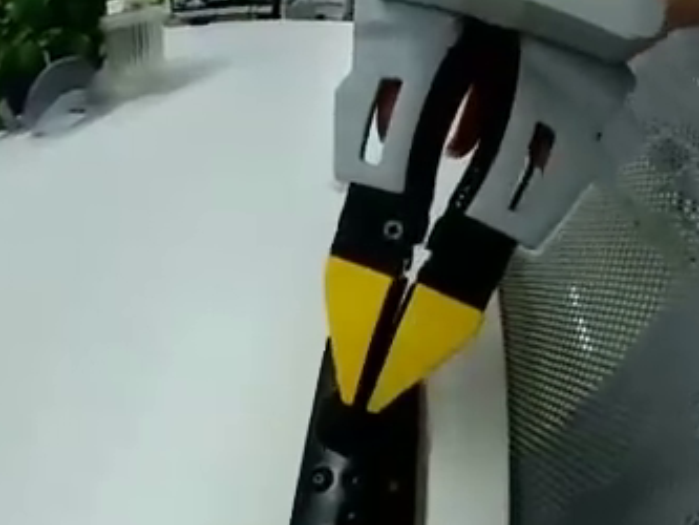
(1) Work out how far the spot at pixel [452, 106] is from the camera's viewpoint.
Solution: 0.118 metres.
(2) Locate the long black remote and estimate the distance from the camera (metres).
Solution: [357, 486], 0.119 metres
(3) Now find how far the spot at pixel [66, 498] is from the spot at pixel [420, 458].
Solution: 0.132 metres.
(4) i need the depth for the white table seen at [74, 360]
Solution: 0.169 metres.
